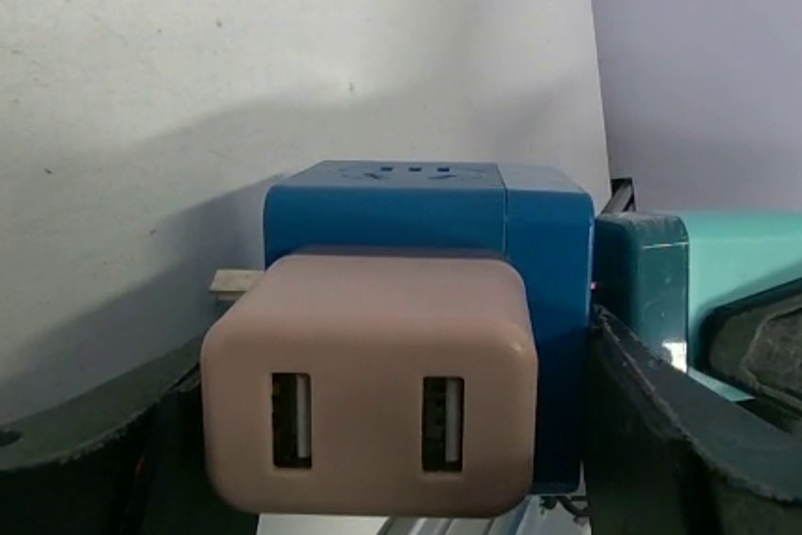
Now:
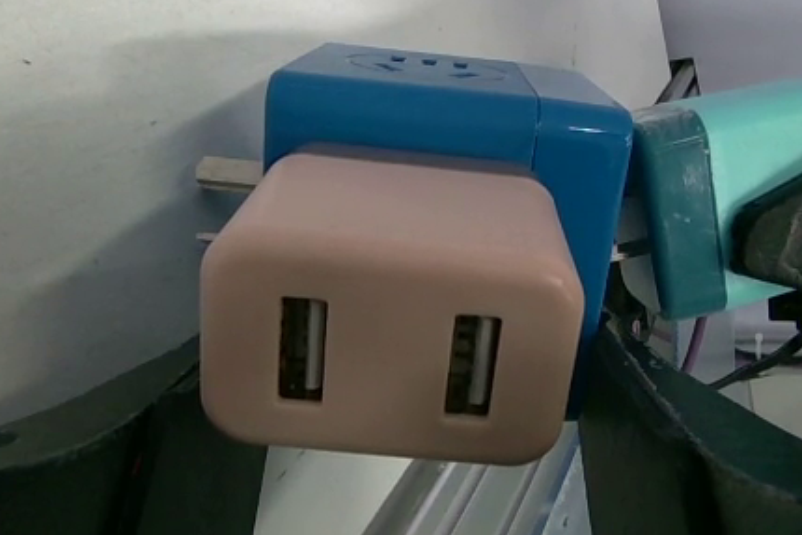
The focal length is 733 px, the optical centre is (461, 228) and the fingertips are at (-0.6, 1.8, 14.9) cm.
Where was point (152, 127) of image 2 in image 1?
[151, 235]
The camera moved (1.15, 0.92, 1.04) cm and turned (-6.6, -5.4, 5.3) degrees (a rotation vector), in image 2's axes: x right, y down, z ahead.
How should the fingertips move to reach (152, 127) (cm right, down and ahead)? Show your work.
In image 1: (151, 235)
Lens distortion: small
Corrected for the turn = (151, 235) rotated by (6.6, 5.4, -5.3) degrees = (227, 176)
Disparity in x = 227 - 152 = 75 px
Pixels from centre = 227 - 461 = -234 px
Depth = (focal length × move right - pixels from centre × move ahead) / disparity = (733 × 1.15 - (-234) × 1.04) / 75 = (842.95 - (-243.36)) / 75 = 1086.31 / 75 = 14.5 cm
Right of the camera = (x - centre x) × depth / focal length = (152 - 461) × 14.5 / 733 = -6.1 cm
Down from the camera = (y - centre y) × depth / focal length = (127 - 228) × 14.5 / 733 = -2.0 cm
Offset = (right, down, depth) - fingertips = (-6.1, -2.0, 14.5) - (-0.6, 1.8, 14.9) = (-5.5, -3.8, -0.4) cm
Between the fingers? no
